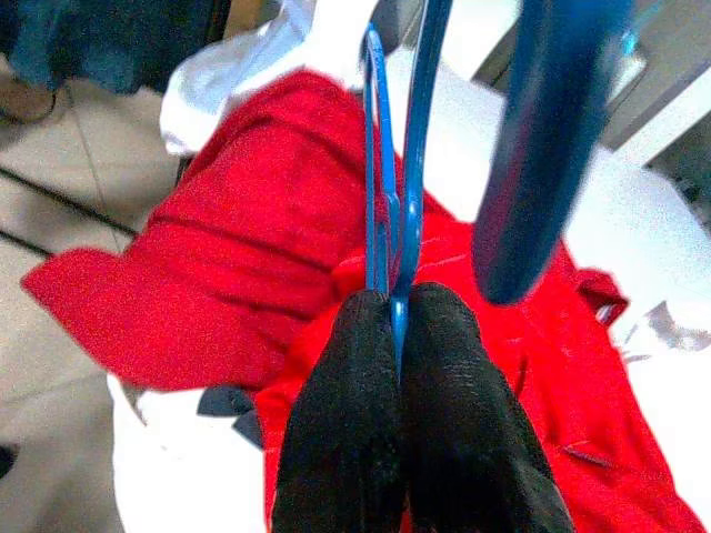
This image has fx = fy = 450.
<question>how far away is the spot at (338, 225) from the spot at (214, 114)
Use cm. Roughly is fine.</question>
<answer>16 cm</answer>
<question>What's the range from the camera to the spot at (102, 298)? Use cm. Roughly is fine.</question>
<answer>It's 22 cm away.</answer>
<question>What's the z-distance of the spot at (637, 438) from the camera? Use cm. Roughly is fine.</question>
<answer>Maybe 22 cm.</answer>
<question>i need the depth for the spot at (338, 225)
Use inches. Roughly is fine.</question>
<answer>I'd estimate 10 in.</answer>
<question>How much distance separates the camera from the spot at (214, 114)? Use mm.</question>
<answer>Maybe 344 mm.</answer>
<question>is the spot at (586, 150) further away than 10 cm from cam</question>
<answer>no</answer>
